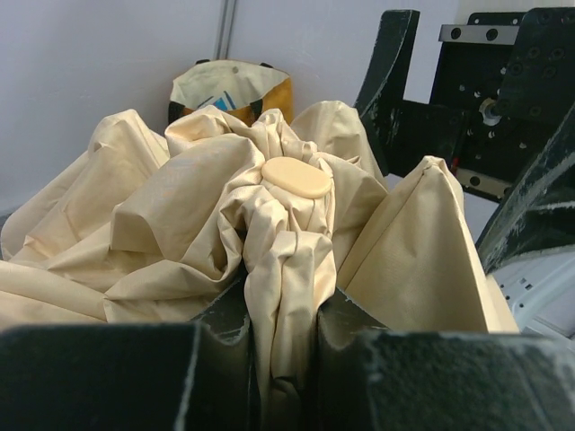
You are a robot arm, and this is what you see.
**Quick one: depth of point [143, 56]?
[A] 1122 millimeters [B] 1763 millimeters [C] 2770 millimeters [D] 714 millimeters**
D

**Can you tell me whether point [280, 106] or point [406, 293] is closer to the camera?
[A] point [280, 106] [B] point [406, 293]**
B

**Range to point [354, 122]?
[A] 92 millimeters [B] 49 millimeters [C] 173 millimeters [D] 26 millimeters**
C

**Along the viewing direction, how far away is point [320, 31]?
[A] 393 millimeters [B] 202 millimeters [C] 764 millimeters [D] 1486 millimeters**
C

